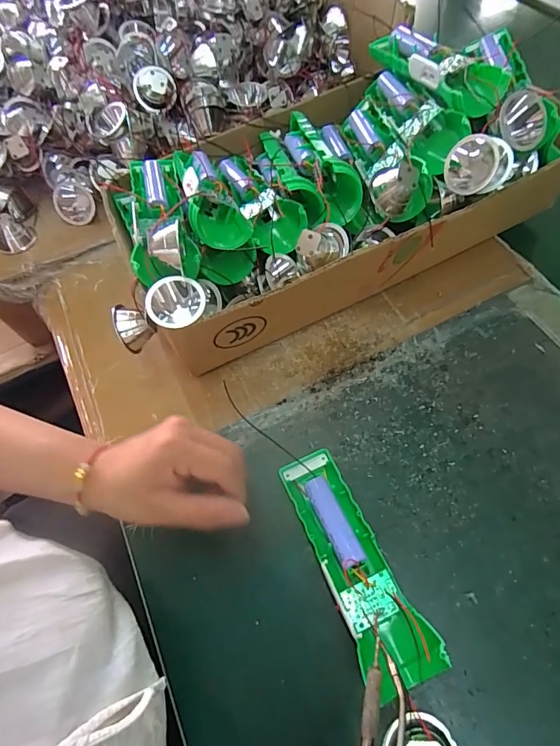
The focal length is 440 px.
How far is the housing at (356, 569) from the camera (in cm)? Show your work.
Endpoints: (302, 457), (417, 686)
Actual size ≈ 17.6 cm
Size in pixels = √((417 − 302)² + (686 − 457)²) = 256 px
Distance from the camera = focal length × actual size ÷ size in pixels = 440 × 17.6 ÷ 256 = 30.3 cm
